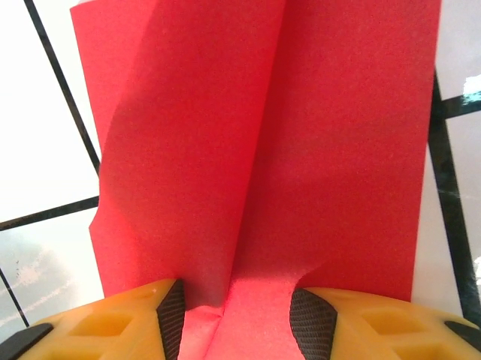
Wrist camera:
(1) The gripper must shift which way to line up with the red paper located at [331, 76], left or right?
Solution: right
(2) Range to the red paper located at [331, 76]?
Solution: 6.2 centimetres
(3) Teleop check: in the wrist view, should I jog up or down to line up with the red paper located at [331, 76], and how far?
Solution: up by 6.5 centimetres
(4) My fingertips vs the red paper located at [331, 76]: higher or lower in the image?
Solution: lower
